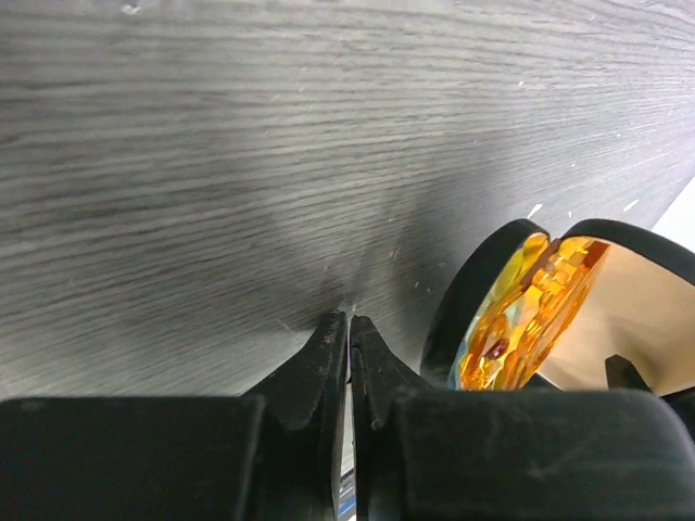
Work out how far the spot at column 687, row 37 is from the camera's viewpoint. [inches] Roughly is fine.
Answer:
About 9 in
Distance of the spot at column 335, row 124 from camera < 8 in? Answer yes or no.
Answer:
Yes
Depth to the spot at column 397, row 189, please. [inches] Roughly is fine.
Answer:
About 5 in
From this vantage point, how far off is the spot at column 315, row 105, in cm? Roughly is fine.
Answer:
About 9 cm
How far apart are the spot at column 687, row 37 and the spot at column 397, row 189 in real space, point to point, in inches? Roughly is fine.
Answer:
About 8 in
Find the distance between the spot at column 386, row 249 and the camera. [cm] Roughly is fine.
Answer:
About 14 cm
